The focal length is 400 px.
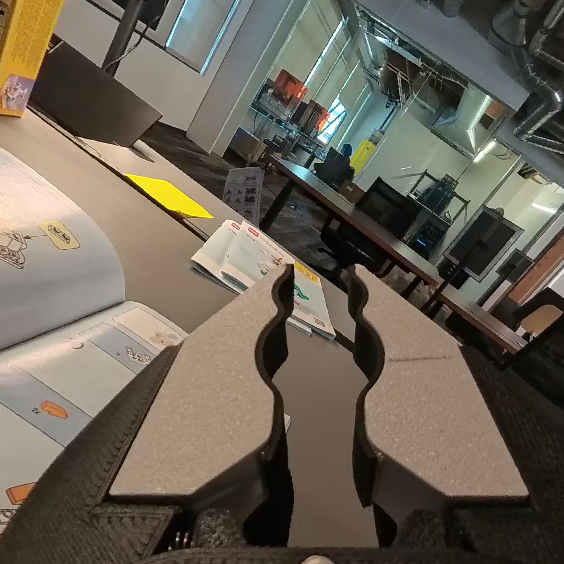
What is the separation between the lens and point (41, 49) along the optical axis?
0.408m

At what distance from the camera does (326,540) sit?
184 mm

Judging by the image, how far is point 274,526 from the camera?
0.571ft

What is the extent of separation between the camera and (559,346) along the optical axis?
1603 mm

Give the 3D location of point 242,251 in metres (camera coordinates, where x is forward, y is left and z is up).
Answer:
(0.439, 0.036, 0.030)

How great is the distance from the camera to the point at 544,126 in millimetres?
4663

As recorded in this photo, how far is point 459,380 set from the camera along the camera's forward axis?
80 mm

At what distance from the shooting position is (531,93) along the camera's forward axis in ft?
14.547

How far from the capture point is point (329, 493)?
0.693 feet

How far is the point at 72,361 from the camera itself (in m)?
0.191

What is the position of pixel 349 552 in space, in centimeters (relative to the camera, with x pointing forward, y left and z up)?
(5.0, -0.9, -3.6)
